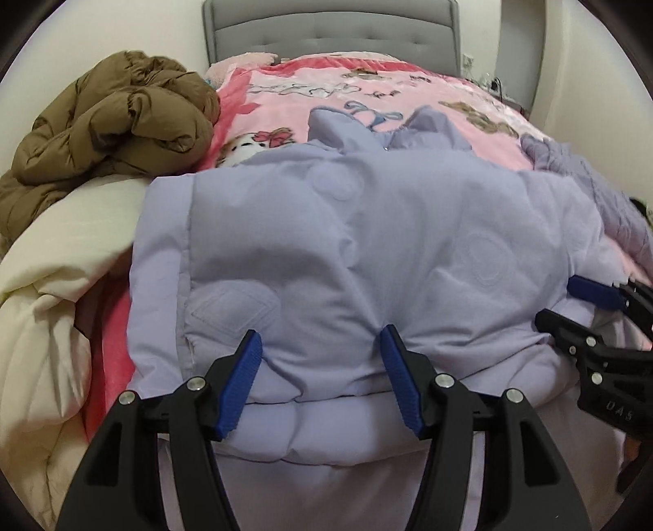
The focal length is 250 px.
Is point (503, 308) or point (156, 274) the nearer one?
point (503, 308)

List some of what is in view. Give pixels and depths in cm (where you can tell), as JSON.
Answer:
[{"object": "pink cartoon blanket", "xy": [408, 89], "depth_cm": 58.6}, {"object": "grey padded headboard", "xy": [326, 36]}, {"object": "brown puffer jacket", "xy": [118, 114]}, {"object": "cream duvet", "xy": [61, 286]}, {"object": "large lilac padded coat", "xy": [367, 244], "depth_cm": 11.0}]

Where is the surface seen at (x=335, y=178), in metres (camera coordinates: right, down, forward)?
(0.006, -0.049, 0.122)

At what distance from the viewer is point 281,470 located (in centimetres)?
9.2

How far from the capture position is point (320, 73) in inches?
29.00

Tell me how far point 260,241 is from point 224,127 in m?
0.426

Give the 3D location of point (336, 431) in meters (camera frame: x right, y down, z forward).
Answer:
(0.005, 0.065, 0.091)

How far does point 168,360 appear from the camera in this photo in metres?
0.104

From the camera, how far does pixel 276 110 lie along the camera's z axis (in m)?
0.448

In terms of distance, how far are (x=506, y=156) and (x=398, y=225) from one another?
417 millimetres

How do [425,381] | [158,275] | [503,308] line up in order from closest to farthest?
[425,381]
[503,308]
[158,275]

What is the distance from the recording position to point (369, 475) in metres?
0.090

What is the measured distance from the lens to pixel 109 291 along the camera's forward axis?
0.567ft

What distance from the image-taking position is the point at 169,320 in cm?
11.3

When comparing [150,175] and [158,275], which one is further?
[150,175]

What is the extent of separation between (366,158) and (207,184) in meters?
0.089

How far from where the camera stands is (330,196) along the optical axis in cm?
11.9

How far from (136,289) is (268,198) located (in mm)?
100
